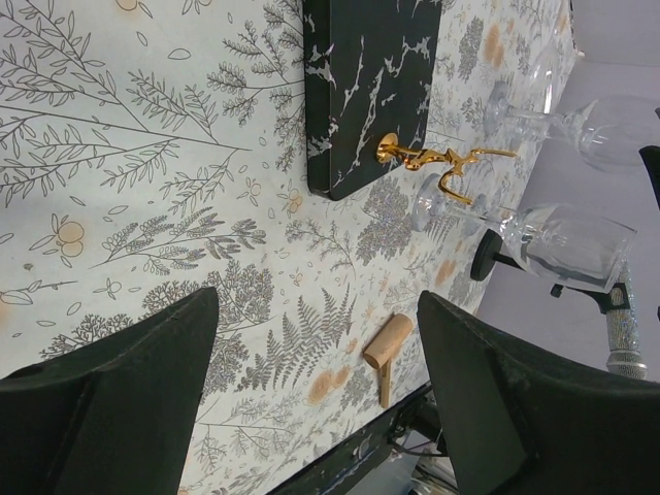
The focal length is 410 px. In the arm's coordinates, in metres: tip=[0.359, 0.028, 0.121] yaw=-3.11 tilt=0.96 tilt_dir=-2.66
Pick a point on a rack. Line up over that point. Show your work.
Rack: at (373, 98)
Where the gripper would land: (159, 223)
Offset right in the picture ≈ 0.158 m
Offset up in the picture ≈ 0.044 m
Picture right, in the arm's axes = (cos(yaw), sin(yaw)) = (cos(-3.11), sin(-3.11)) = (-1.000, -0.032)
Picture up, in the arm's axes = (-sin(yaw), cos(yaw)) = (0.032, -1.000)
Move = offset right × picture right + offset up × picture up = 0.158 × (-1.000, -0.032) + 0.044 × (0.032, -1.000) = (-0.157, -0.049) m
Target = tip + move = (0.359, 0.028) + (-0.157, -0.049) = (0.202, -0.021) m
Length of the move = √((-0.157)² + (-0.049)²) = 0.164 m
Already lined up (within 0.02 m)? 0.164 ≥ 0.02, so no
